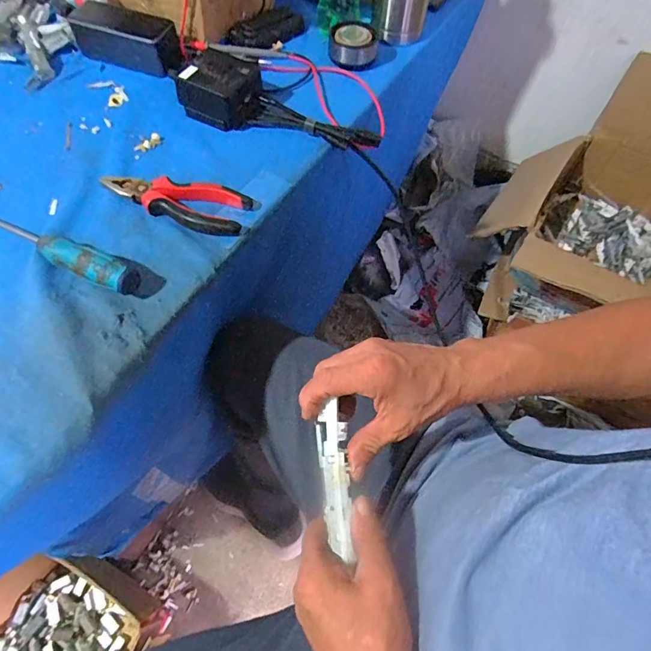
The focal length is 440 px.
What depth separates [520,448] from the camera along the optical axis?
1.232 feet

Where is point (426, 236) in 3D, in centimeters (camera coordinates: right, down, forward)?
(24.9, -21.9, 107.6)

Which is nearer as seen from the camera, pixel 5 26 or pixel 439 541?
pixel 439 541

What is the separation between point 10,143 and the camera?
0.504 m

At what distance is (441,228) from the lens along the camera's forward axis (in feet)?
3.511

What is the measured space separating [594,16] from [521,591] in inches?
37.45

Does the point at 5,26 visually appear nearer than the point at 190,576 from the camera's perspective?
Yes

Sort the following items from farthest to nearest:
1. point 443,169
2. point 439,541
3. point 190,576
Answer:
point 443,169 > point 190,576 > point 439,541

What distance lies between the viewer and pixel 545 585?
247 millimetres

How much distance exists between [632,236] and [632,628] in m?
0.893

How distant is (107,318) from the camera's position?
1.283ft

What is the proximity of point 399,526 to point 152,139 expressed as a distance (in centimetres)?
48.7

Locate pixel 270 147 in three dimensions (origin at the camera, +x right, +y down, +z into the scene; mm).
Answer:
(-66, -214, 525)

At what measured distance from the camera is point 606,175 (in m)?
0.874

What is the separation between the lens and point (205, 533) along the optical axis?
2.910ft

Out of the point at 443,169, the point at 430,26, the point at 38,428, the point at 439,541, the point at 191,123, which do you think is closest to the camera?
the point at 439,541

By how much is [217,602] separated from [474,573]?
0.724m

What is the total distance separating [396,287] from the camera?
44.48 inches

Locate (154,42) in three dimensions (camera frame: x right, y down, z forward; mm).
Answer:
(-213, -351, 543)

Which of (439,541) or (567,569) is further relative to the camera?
(439,541)

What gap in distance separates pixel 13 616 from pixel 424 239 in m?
1.117

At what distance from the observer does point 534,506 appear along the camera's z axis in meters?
0.284

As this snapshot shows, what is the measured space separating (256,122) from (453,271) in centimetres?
69.2
